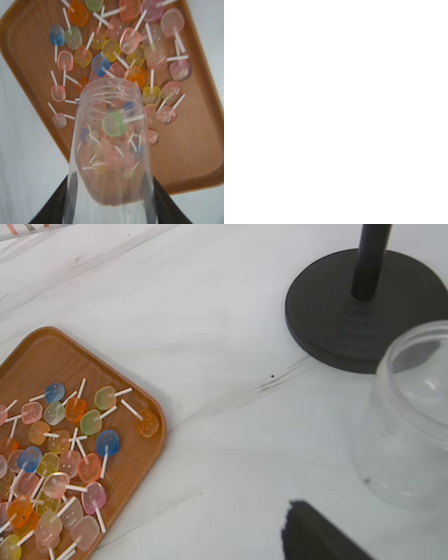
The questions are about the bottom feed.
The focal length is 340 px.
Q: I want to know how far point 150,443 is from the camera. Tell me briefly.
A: The camera is 301 mm from point 150,443.
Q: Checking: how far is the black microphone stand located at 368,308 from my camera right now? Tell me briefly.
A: Close to 313 mm.
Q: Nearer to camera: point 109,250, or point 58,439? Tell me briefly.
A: Point 58,439 is closest.
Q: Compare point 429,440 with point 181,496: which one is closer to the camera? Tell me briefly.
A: point 429,440
